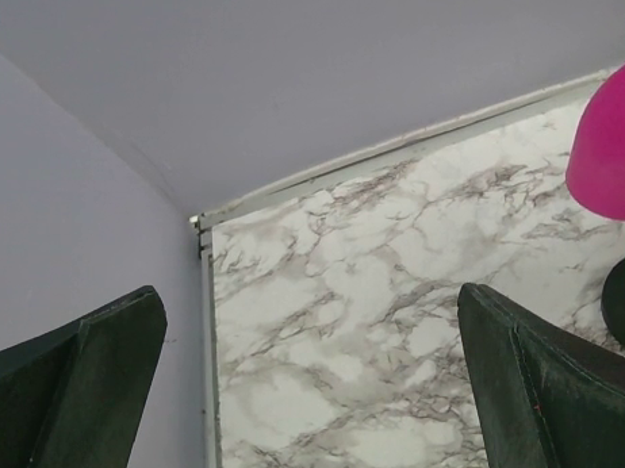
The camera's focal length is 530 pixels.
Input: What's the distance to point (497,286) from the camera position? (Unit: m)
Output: 0.585 m
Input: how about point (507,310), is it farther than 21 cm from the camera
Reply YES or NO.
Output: NO
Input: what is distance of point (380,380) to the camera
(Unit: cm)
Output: 58.1 cm
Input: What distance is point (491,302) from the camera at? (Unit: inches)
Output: 4.9 in
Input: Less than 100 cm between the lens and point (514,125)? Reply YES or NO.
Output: YES
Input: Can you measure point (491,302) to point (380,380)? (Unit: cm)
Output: 48.1 cm
